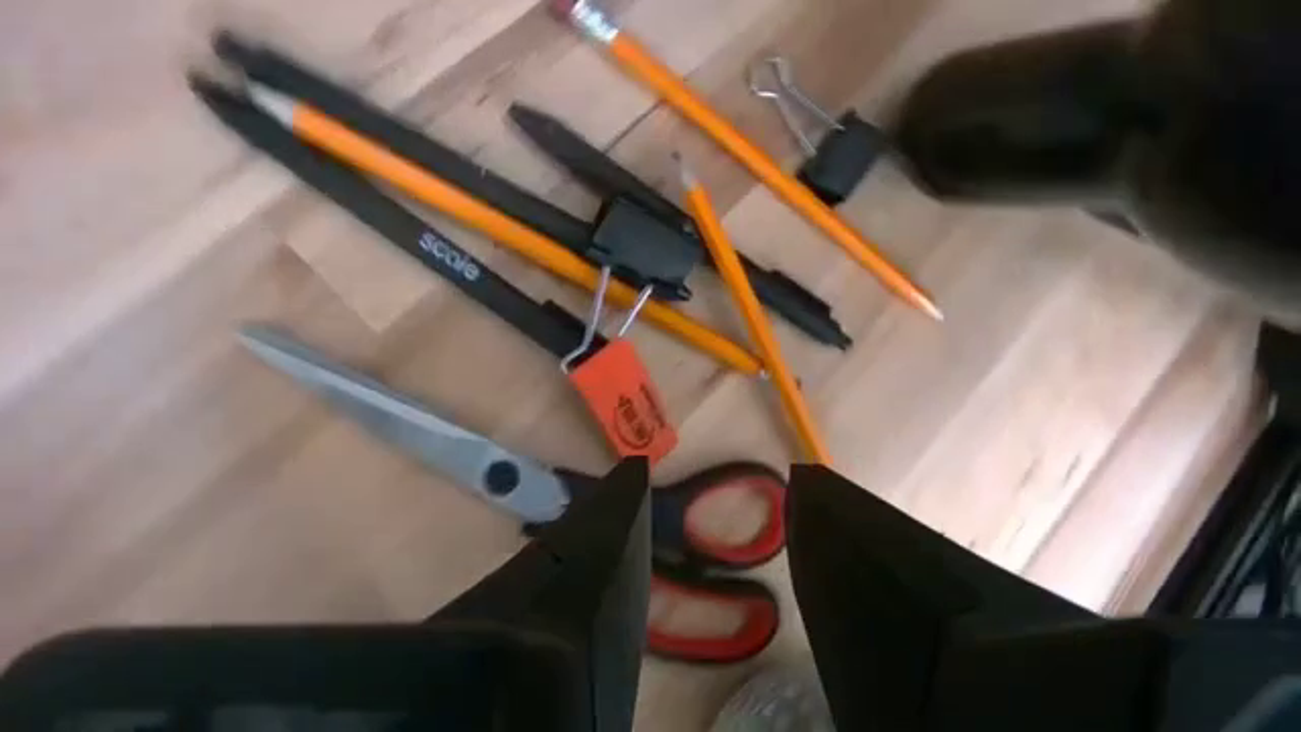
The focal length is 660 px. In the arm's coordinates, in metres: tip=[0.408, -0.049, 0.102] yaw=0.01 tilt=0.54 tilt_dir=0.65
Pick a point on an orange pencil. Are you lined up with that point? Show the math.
Orange pencil: at (621, 39)
Spot straight below the gripper: (548, 410)
Error right in the image ~ 0.020 m
Error up in the image ~ 0.114 m
Image right, in the arm's axes = (cos(yaw), sin(yaw)) = (cos(0.01), sin(0.01)) = (1.000, 0.010)
Image up, in the arm's axes = (-sin(yaw), cos(yaw)) = (-0.010, 1.000)
Move = error right * image right + error up * image up = 0.020 * (1.000, 0.010) + 0.114 * (-0.010, 1.000) = (0.019, 0.114) m
Target = tip + move = (0.408, -0.049) + (0.019, 0.114) = (0.427, 0.065) m
Length of the move = sqrt(0.019**2 + 0.114**2) = 0.116 m
Lined up (within 0.02 m)? 0.116 >= 0.02, so no
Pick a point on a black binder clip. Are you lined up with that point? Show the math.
Black binder clip: at (846, 153)
Spot straight below the gripper: (548, 410)
Error right in the image ~ 0.106 m
Error up in the image ~ 0.089 m
Image right, in the arm's axes = (cos(yaw), sin(yaw)) = (cos(0.01), sin(0.01)) = (1.000, 0.010)
Image up, in the arm's axes = (-sin(yaw), cos(yaw)) = (-0.010, 1.000)
Move = error right * image right + error up * image up = 0.106 * (1.000, 0.010) + 0.089 * (-0.010, 1.000) = (0.105, 0.090) m
Target = tip + move = (0.408, -0.049) + (0.105, 0.090) = (0.513, 0.041) m
Length of the move = sqrt(0.105**2 + 0.090**2) = 0.138 m
Lined up (within 0.02 m)? 0.138 >= 0.02, so no
